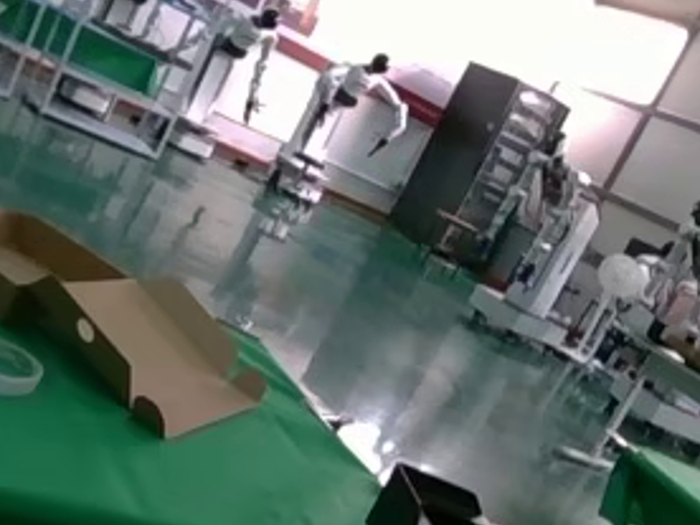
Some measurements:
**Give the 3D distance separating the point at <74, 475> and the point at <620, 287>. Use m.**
6.72 metres

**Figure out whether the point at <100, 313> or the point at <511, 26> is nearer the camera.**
The point at <100, 313>

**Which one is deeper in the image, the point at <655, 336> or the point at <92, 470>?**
The point at <655, 336>

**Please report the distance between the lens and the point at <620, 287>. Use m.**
7.19 metres

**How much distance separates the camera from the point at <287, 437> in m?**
1.13 metres

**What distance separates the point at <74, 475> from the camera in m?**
0.80 metres

